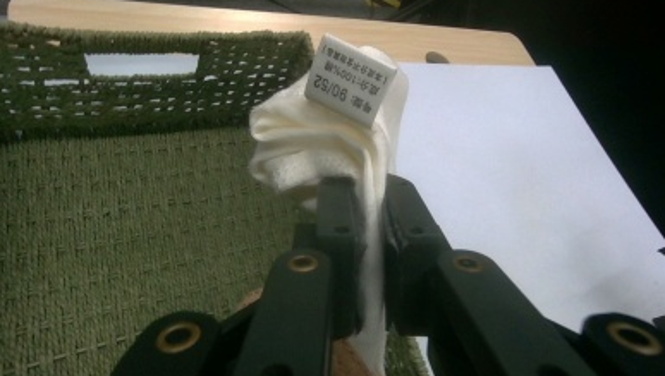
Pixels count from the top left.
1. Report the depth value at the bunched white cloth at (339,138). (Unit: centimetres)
10.5
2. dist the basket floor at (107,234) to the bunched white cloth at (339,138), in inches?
10.4
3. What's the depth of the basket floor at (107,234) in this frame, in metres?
0.292
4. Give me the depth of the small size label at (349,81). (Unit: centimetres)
10.0
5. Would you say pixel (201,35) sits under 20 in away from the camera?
Yes.
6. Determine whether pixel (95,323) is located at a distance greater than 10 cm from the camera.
Yes.
